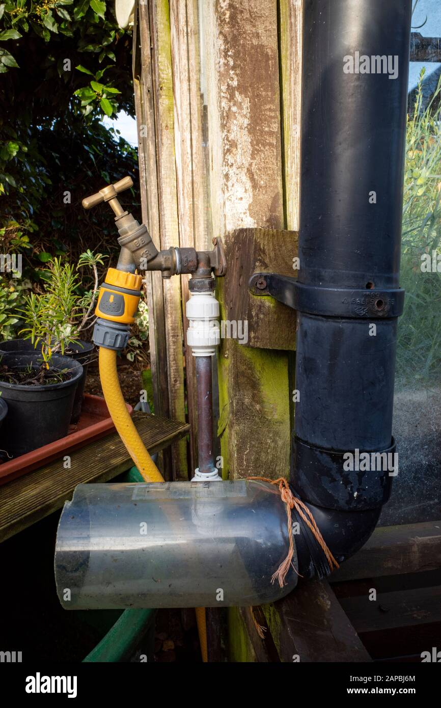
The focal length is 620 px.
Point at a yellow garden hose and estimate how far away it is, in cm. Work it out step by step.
Pixel: (135, 446)
Edge pixels: (99, 349), (207, 659)
Size in the image = √((207 − 99)² + (659 − 349)²) = 328 px
Actual size ≈ 39.2 cm
Distance = focal length × actual size / size in the image = 620 × 39.2 / 328 = 74.1 cm
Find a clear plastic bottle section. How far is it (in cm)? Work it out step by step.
Pixel: (172, 546)
Edge pixels: (55, 550), (286, 539)
Size in the image = √((286 − 55)² + (550 − 539)²) = 231 px
Actual size ≈ 21.5 cm
Distance = focal length × actual size / size in the image = 620 × 21.5 / 231 = 57.7 cm
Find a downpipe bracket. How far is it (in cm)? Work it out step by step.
Pixel: (329, 298)
Edge pixels: (248, 285), (403, 306)
Size in the image = √((403 − 248)² + (306 − 285)²) = 156 px
Actual size ≈ 14.2 cm
Distance = focal length × actual size / size in the image = 620 × 14.2 / 156 = 56.4 cm
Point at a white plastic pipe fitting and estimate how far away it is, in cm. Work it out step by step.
Pixel: (203, 323)
Edge pixels: (201, 292), (204, 355)
Size in the image = √((204 − 201)² + (355 − 292)²) = 63 px
Actual size ≈ 7.5 cm
Distance = focal length × actual size / size in the image = 620 × 7.5 / 63 = 73.8 cm
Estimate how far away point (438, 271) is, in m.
0.844
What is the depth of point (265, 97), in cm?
70.5
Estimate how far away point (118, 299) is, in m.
0.700
